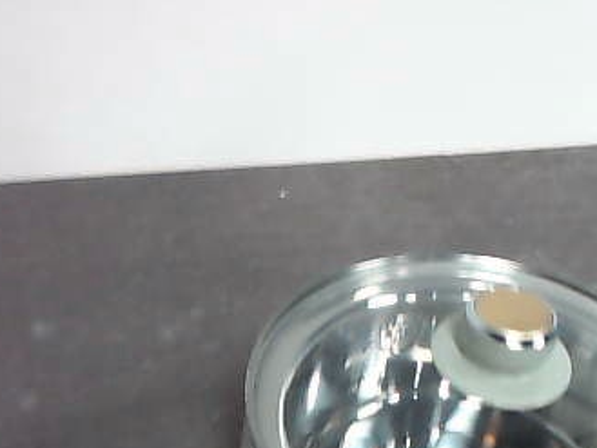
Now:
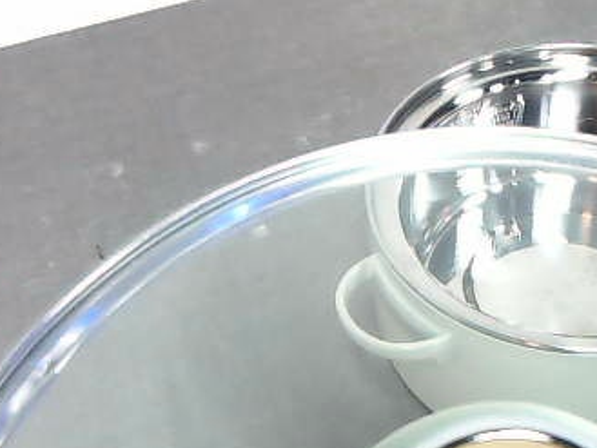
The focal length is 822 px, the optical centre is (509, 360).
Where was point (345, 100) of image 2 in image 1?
[223, 298]
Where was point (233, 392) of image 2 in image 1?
out of view
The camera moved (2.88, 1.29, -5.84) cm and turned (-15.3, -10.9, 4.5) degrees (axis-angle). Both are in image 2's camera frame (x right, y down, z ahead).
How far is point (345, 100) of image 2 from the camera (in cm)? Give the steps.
In image 1: (223, 298)
Lens distortion: small
Without the rotation = (223, 298) rotated by (15.3, 10.9, -4.5) degrees = (367, 93)
Parallax in x = 367 - 345 = 22 px
Pixels from centre = 367 - 509 = -142 px
Depth = (focal length * move right - pixels from centre * move ahead) / parallax = (822 * 2.88 - (-142) * (-5.84)) / 22 = (2367.36 - 829.28) / 22 = 1538.08 / 22 = 69.9 cm
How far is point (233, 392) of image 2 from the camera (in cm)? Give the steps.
In image 1: out of view, so can't triangulate
Depth by eye ~ 53.3 cm
